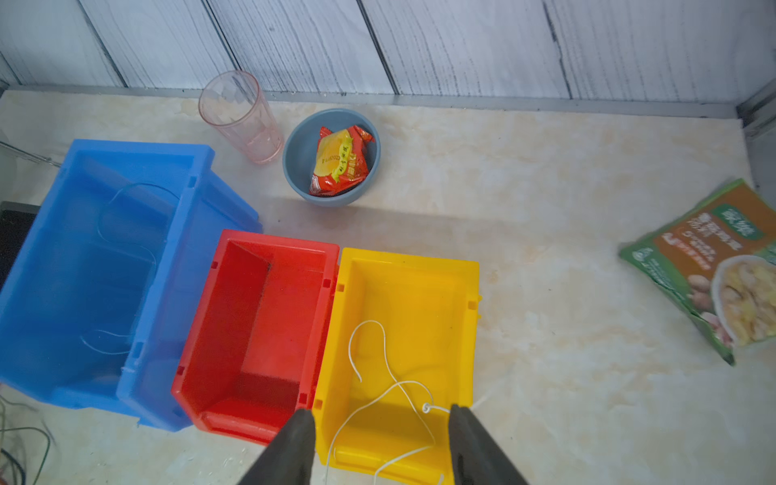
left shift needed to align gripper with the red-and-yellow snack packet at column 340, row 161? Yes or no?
Yes.
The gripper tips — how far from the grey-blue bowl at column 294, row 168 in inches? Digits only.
12
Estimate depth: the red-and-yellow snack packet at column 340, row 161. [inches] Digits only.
12
